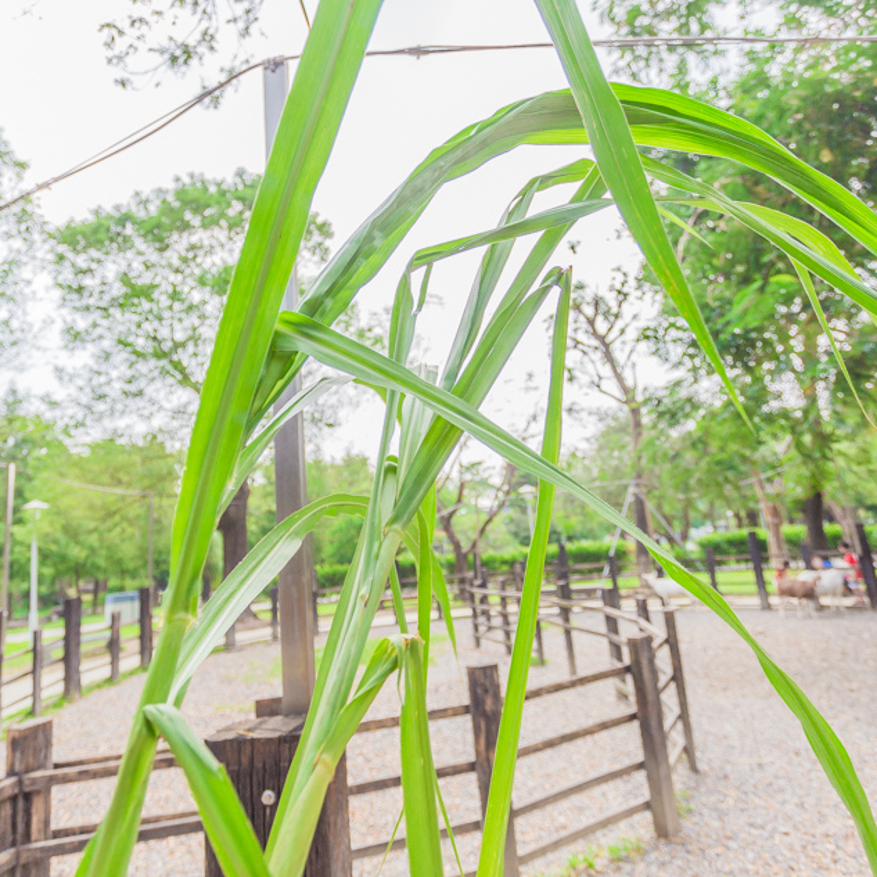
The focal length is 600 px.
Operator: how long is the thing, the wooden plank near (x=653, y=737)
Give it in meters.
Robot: Approx. 1.4m.
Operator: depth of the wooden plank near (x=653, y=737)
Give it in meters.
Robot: Approx. 4.1m.
